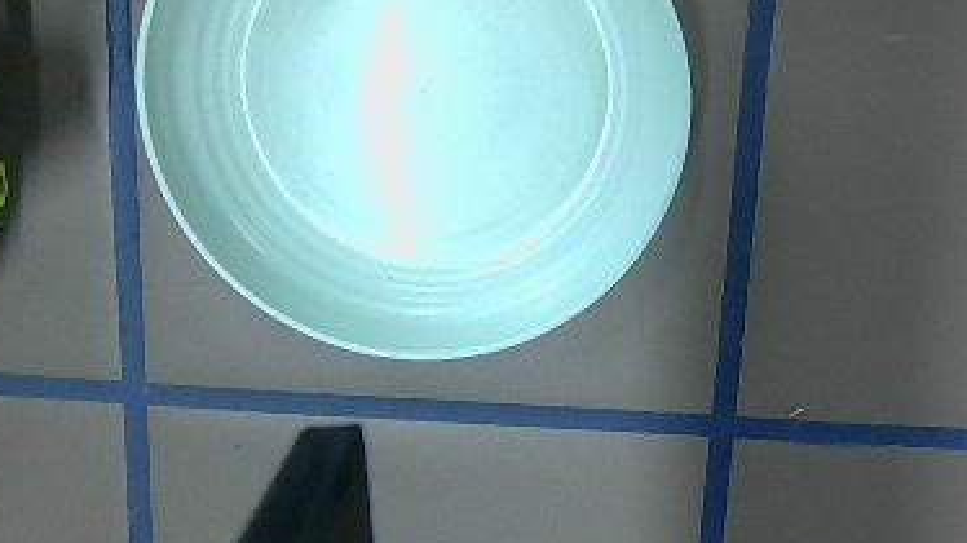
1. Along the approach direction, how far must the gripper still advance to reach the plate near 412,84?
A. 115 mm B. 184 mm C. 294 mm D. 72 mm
C
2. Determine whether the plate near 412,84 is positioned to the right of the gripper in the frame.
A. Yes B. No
B
